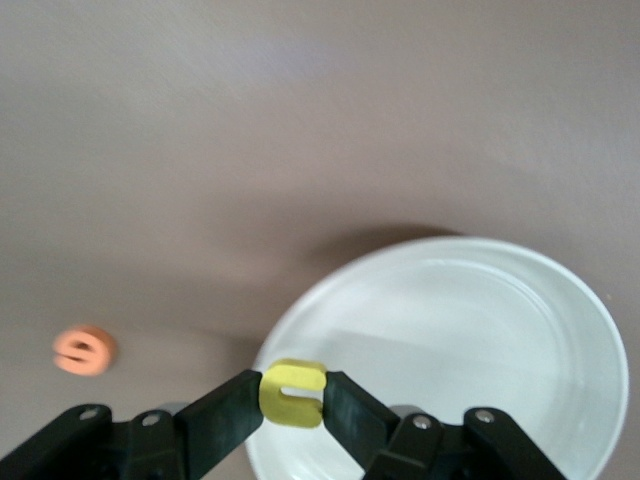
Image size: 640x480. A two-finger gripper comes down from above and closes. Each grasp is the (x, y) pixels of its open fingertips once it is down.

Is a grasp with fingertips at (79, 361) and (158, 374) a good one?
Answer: No

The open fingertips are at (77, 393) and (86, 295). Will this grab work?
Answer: Yes

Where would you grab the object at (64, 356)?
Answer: [[51, 317], [125, 377]]

